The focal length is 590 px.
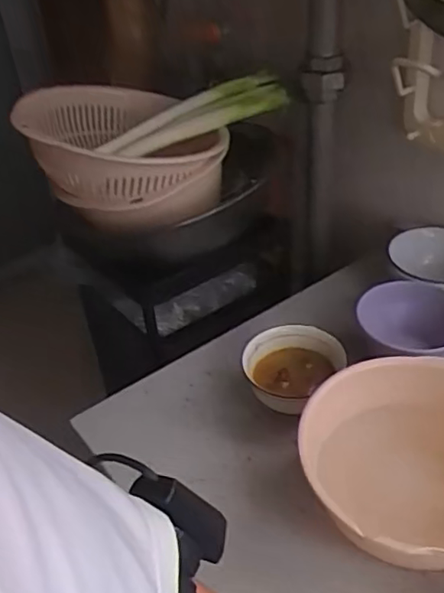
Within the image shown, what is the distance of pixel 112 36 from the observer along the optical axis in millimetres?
1324

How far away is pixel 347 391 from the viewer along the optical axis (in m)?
0.629

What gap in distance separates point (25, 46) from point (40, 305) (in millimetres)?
859

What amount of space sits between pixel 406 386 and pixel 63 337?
617 millimetres

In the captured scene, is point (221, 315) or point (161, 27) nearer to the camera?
point (221, 315)

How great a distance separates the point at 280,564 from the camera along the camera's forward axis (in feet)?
1.833

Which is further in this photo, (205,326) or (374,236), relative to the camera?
(374,236)

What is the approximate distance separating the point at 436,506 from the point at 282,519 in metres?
0.167

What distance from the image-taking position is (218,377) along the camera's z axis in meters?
0.758

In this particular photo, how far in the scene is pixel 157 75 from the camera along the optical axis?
1.290 m

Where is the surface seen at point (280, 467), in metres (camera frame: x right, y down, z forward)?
(0.065, 0.189, 0.647)

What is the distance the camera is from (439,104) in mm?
735

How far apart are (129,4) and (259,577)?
3.638 feet

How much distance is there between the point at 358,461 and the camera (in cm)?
63.0

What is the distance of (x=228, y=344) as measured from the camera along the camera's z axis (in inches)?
32.02

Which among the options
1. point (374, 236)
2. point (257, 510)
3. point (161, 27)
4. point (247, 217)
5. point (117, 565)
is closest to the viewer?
point (117, 565)

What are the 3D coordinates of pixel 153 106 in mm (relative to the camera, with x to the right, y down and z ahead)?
(-100, -280, 890)

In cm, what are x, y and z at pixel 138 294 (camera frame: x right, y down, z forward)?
(-11.2, -0.2, 80.5)

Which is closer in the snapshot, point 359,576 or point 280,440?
point 359,576

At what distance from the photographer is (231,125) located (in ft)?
2.889

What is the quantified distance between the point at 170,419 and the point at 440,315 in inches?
14.20

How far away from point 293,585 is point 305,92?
628mm

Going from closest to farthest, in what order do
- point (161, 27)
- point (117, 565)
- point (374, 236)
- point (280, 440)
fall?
point (117, 565) → point (280, 440) → point (374, 236) → point (161, 27)
